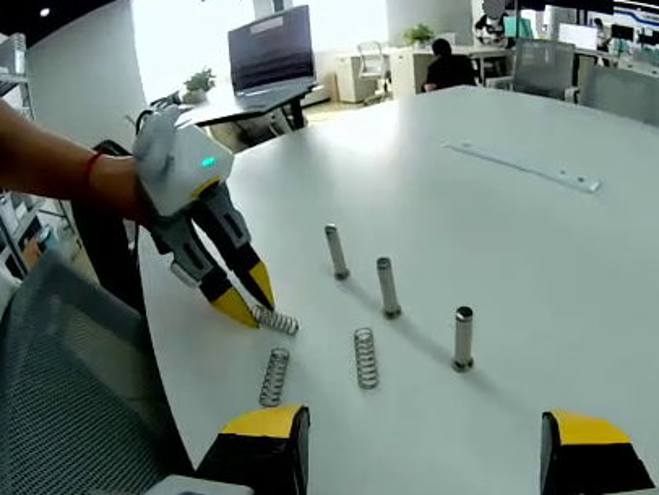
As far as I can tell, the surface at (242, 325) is 33 centimeters from the camera.
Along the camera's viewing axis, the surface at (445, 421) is 20 centimeters out.
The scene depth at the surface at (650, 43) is 283 centimeters.
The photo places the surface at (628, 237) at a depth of 29 centimeters.
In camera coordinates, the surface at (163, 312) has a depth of 37 centimeters.
